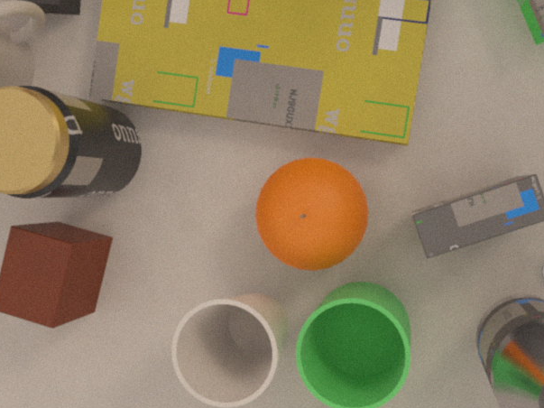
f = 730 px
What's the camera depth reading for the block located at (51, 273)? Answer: ~19.7 inches
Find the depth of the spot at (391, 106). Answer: ~19.6 inches
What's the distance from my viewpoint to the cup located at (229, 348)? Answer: ~20.8 inches
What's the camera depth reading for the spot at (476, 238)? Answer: ~16.9 inches
